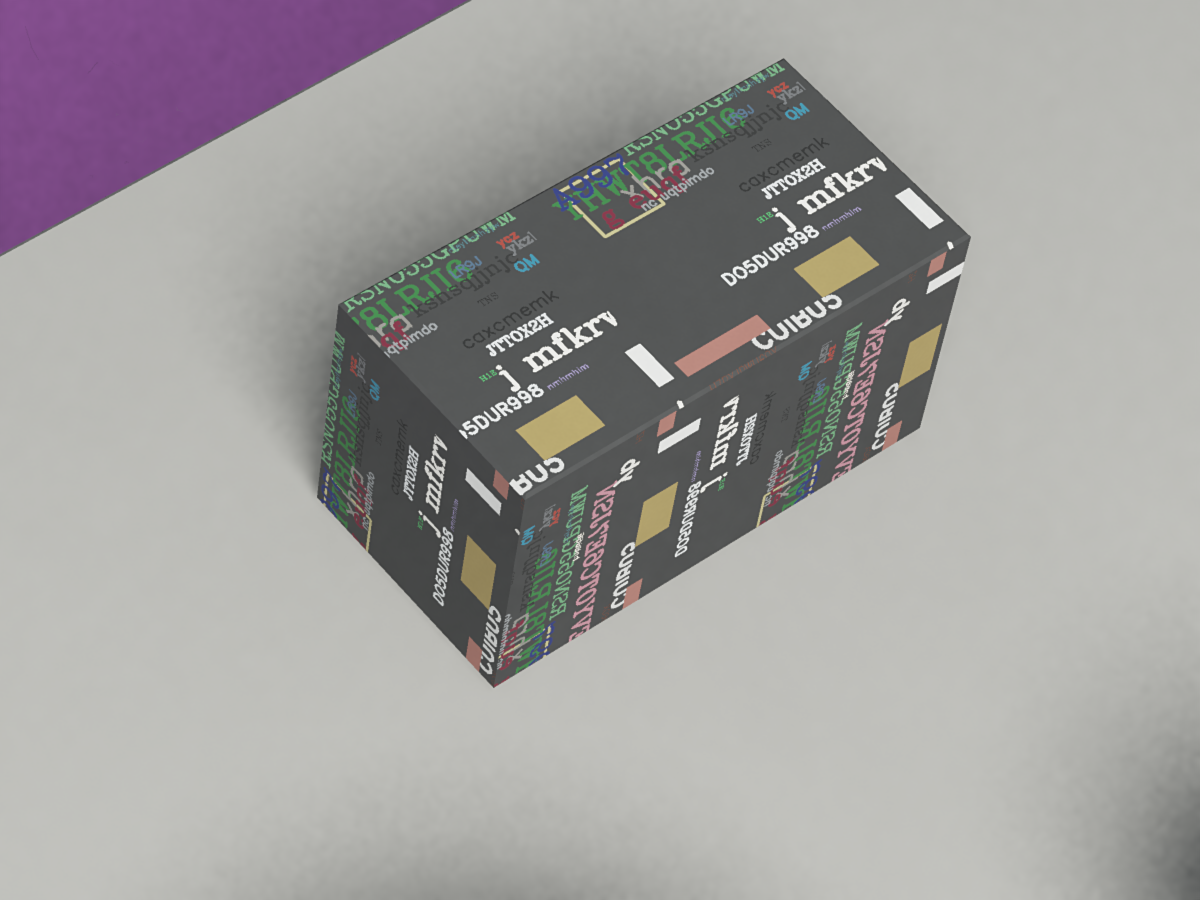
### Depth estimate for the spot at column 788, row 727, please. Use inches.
42.4 inches.

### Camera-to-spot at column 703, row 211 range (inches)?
42.2 inches.

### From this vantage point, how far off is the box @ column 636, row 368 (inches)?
41.1 inches.

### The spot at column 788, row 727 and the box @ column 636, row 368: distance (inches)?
3.6 inches.

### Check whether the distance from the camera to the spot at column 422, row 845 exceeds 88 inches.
No.

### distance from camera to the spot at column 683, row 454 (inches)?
41.5 inches.

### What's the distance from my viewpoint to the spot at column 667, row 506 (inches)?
42.1 inches.

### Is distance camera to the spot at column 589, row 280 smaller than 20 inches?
No.

